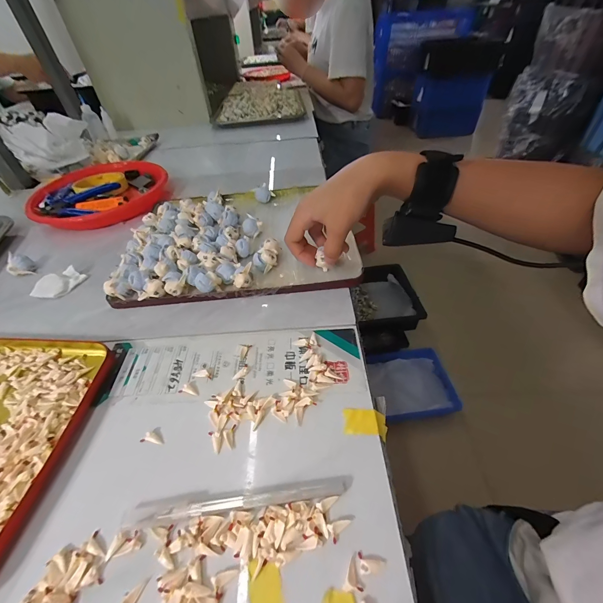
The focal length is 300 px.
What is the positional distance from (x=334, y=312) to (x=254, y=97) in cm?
82.2

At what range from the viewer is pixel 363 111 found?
1113mm

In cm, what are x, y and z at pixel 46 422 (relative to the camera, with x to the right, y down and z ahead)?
(-20.9, 9.9, 24.7)

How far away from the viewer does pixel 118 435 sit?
248mm

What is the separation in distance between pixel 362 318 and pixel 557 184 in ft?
3.037

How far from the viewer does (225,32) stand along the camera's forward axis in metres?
1.096

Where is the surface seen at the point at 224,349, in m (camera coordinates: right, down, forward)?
(-0.077, 0.048, 0.300)

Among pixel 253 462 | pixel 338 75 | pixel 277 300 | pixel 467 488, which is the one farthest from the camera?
pixel 338 75

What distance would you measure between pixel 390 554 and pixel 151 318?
0.299 meters

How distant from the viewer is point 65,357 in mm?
302

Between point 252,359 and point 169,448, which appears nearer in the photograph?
point 169,448

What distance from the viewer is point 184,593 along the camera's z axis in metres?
0.175

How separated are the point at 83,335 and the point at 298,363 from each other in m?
0.237

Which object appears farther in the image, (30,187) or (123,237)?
(30,187)

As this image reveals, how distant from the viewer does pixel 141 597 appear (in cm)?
17.9

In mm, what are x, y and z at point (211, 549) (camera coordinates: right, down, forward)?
(-57, 156, 190)

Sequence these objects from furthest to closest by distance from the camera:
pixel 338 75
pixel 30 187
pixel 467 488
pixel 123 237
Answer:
pixel 338 75
pixel 467 488
pixel 30 187
pixel 123 237

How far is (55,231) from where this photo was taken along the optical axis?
471 millimetres

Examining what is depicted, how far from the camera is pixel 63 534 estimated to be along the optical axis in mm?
202

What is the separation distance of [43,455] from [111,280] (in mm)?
178

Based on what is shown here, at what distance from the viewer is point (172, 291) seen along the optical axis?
33.6 centimetres

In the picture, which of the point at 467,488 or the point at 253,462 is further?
the point at 467,488

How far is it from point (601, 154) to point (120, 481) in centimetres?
188.0
